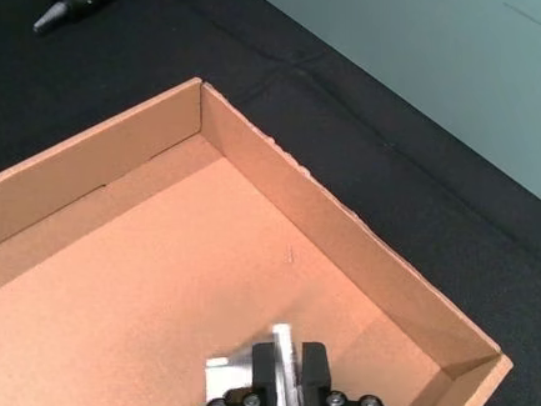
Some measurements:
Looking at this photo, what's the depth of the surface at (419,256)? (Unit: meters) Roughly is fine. 0.27
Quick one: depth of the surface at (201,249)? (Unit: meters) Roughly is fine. 0.25
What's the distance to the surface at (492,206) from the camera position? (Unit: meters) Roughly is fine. 0.29
